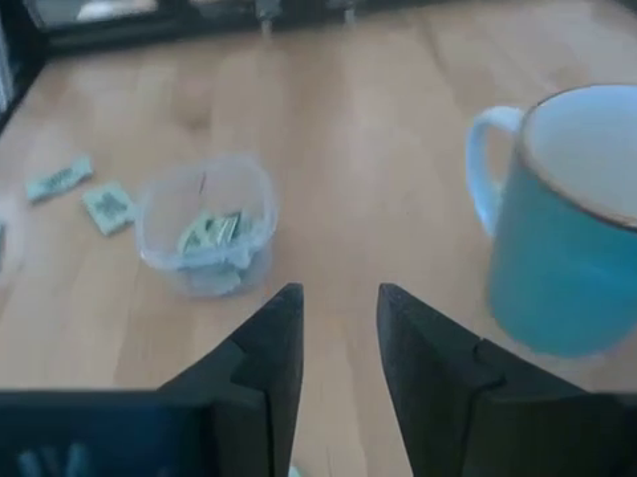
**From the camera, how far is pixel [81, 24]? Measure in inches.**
21.9 inches.

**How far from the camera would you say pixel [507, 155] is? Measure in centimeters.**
35.5 centimeters.

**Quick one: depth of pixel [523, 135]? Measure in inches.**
7.4 inches.

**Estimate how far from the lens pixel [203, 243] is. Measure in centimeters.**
30.4 centimeters.

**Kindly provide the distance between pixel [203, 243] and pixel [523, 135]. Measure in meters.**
0.212 meters.

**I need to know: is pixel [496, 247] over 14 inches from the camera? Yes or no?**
No.

